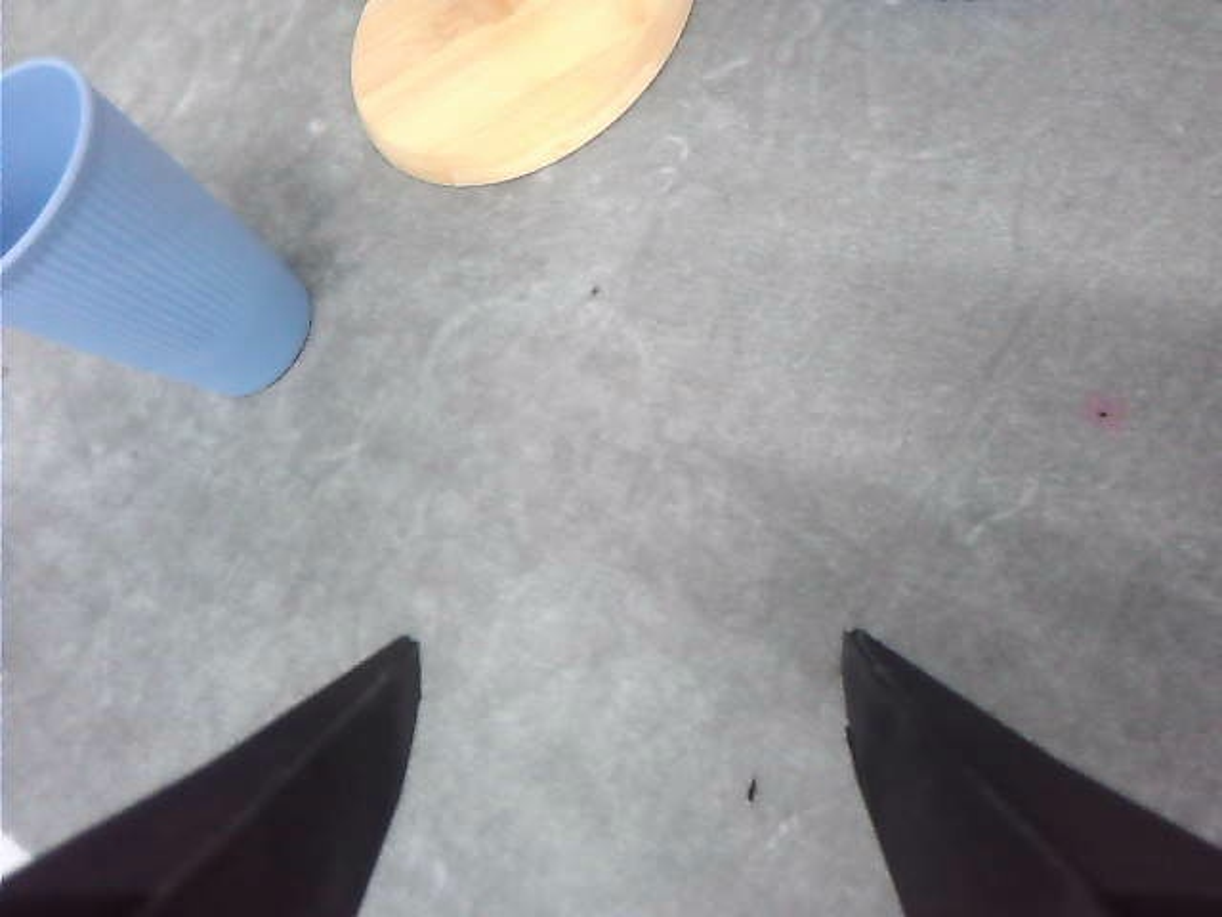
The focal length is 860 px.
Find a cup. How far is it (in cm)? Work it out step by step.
Pixel: (128, 268)
Edge pixels: (41, 334), (188, 175)
Size in pixels = sqrt((188 - 41)^2 + (334 - 175)^2) = 217 px
Real size ≈ 6.7 cm
Distance = focal length * real size / size in pixels = 860 * 6.7 / 217 = 26.6 cm
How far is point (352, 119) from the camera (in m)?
0.369
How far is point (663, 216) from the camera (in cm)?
29.4
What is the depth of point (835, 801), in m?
0.218
